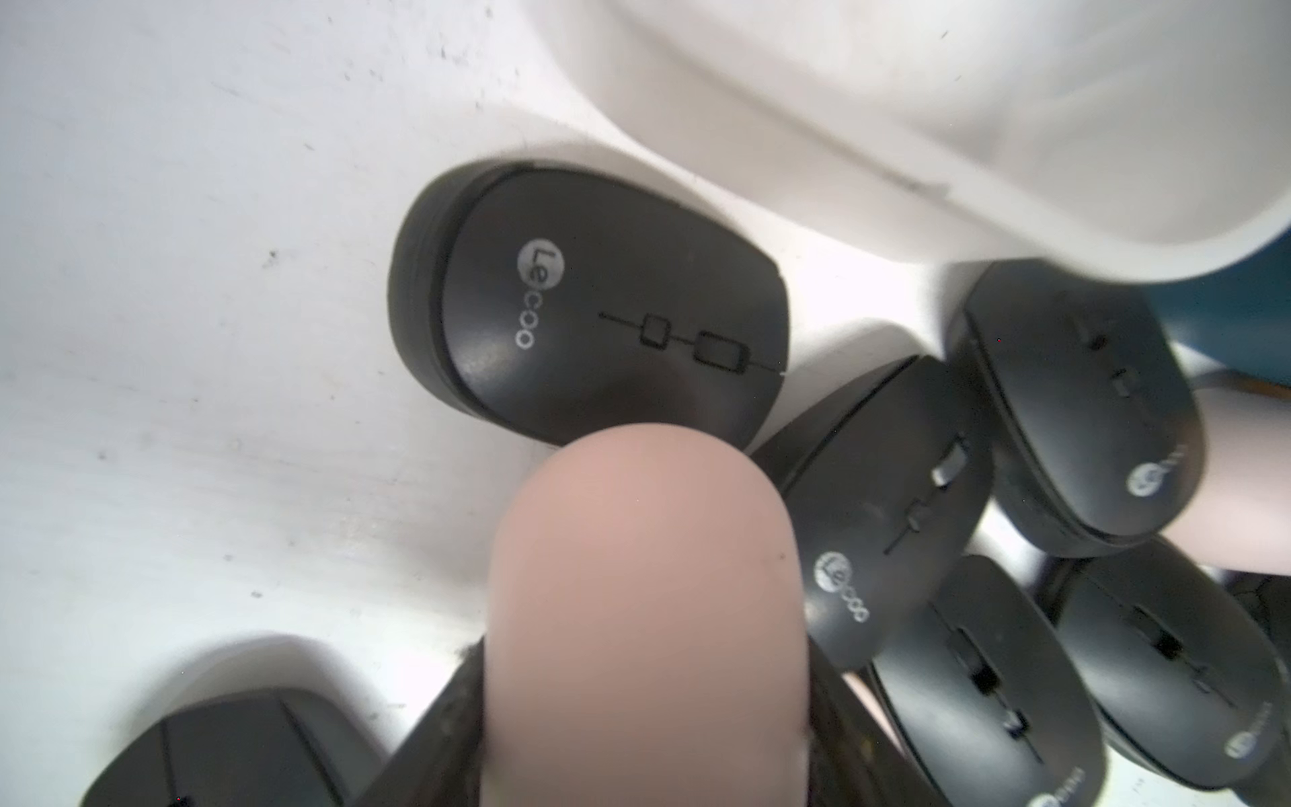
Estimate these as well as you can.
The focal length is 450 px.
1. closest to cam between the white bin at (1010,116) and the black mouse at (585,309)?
The black mouse
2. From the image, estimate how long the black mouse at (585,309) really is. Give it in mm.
94 mm
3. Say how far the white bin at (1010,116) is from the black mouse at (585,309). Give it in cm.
14.0 cm
